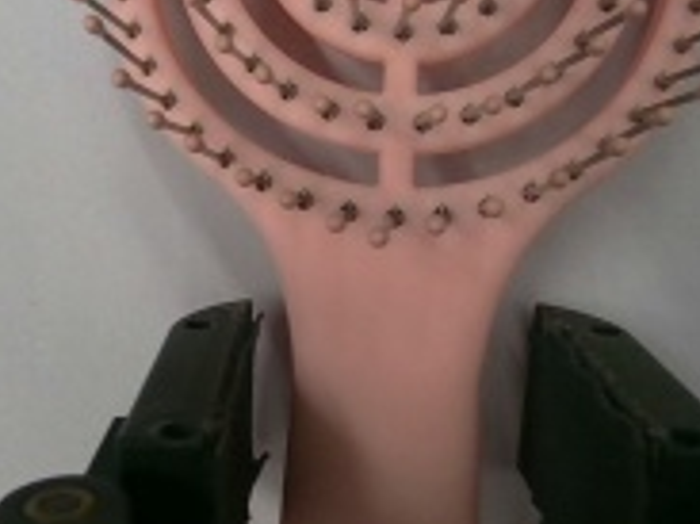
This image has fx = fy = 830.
1. What distance separates the pink handle @ (x=380, y=422) from the camera? (Unit: metres) Return JSON.
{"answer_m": 0.077}
2. What's the depth to point (x=74, y=74)? (Unit: metres) Return JSON.
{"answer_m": 0.107}
3. From this vantage point, how far off is point (x=82, y=311)? (Unit: metres) Return JSON.
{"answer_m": 0.109}
4. Tell me the distance from the viewpoint to point (x=602, y=101). (Unit: metres) Return JSON.
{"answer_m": 0.083}
